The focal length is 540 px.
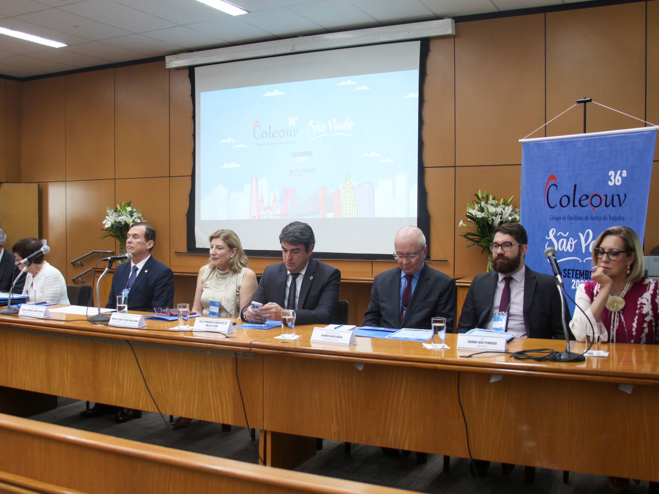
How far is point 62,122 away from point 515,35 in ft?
19.3

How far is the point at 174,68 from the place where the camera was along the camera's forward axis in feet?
21.5

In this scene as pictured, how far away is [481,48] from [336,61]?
1479 millimetres

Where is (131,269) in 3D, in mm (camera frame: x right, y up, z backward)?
(-1411, -162, -3840)

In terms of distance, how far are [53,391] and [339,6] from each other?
13.2 ft

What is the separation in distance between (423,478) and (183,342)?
1.39 metres

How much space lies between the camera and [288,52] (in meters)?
5.89

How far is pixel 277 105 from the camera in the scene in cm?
601

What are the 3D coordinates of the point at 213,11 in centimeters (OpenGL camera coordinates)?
(-111, 227, -518)

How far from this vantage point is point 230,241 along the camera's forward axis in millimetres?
3627

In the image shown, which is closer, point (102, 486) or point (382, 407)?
point (102, 486)

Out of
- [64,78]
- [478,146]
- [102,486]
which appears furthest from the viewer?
[64,78]

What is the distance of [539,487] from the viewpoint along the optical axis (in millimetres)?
2633

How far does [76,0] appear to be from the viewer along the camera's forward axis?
4937 mm

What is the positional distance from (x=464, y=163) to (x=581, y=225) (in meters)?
1.61

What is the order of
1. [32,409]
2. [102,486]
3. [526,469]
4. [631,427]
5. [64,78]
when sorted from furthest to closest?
[64,78] > [32,409] > [526,469] > [631,427] > [102,486]

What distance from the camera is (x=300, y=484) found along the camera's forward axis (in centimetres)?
113

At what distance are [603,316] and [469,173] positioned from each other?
2843mm

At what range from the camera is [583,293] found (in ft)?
8.78

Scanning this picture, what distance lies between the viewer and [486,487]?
2.65 meters

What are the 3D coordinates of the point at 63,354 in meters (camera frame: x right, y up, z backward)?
(-1.47, -0.59, -2.96)

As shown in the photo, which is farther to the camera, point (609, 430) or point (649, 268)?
point (649, 268)

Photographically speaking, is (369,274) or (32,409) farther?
(369,274)
